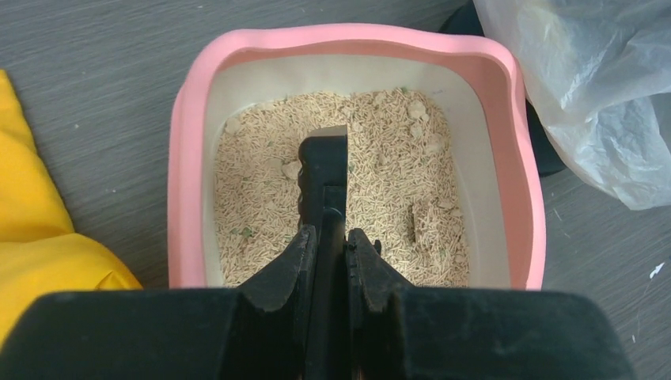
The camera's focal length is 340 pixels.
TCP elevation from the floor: 20.4 cm
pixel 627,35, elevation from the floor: 20.9 cm
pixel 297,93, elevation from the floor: 2.3 cm
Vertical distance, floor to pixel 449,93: 5.8 cm
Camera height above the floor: 35.3 cm
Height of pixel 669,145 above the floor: 18.6 cm
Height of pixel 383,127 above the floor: 2.3 cm
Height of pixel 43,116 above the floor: 0.0 cm
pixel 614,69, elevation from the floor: 20.0 cm
